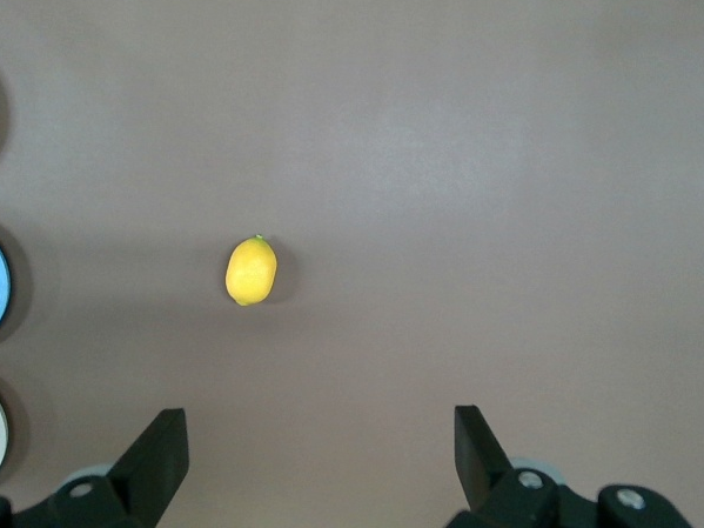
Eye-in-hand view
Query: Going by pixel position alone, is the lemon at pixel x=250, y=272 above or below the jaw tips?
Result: above
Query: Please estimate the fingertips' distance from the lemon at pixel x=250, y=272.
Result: approximately 0.420 meters
